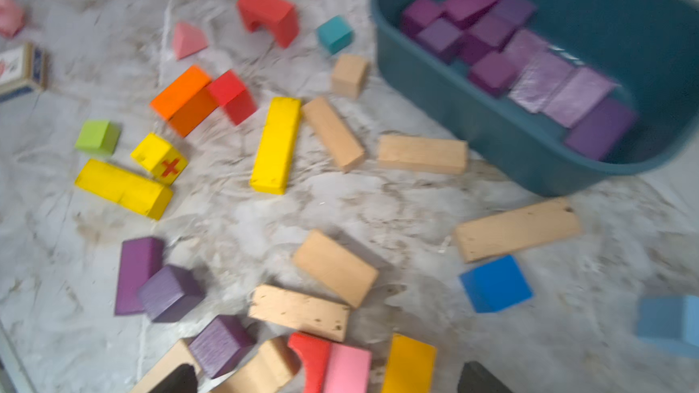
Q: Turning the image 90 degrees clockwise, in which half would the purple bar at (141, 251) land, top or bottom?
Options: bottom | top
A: top
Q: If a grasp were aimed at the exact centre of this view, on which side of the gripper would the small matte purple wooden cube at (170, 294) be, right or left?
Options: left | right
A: left
